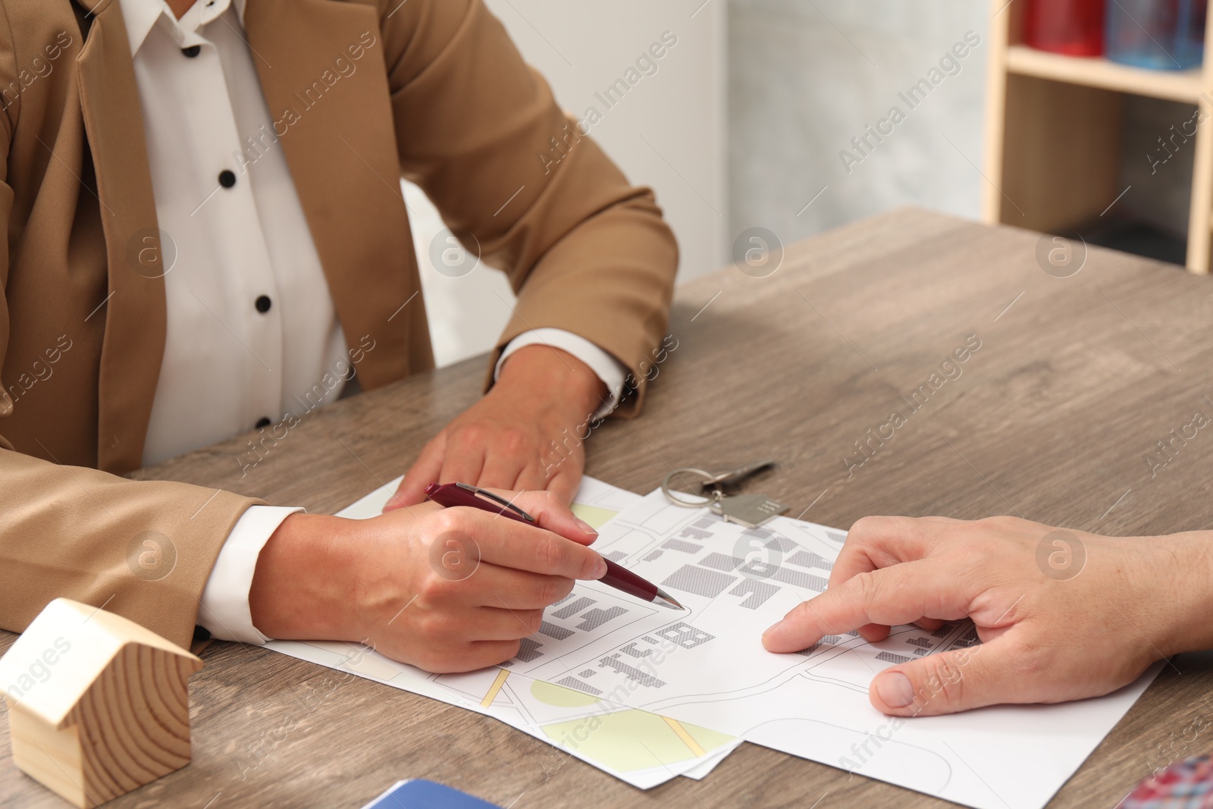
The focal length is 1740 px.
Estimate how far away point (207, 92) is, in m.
0.98
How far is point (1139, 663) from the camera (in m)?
0.70
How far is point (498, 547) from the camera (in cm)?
73.2
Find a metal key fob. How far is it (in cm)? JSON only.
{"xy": [747, 509], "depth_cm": 84.2}
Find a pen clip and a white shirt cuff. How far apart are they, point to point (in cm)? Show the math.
Pen clip: at (495, 500), depth: about 77.4 cm
White shirt cuff: at (238, 576), depth: about 75.0 cm
Difference across the image: about 11.4 cm
Depth difference = 77.4 - 75.0 = 2.4 cm
Total distance = sqrt(difference across the image^2 + depth difference^2) = sqrt(11.4^2 + 2.4^2) = 11.6 cm
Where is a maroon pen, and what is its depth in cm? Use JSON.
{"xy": [513, 512], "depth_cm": 76.1}
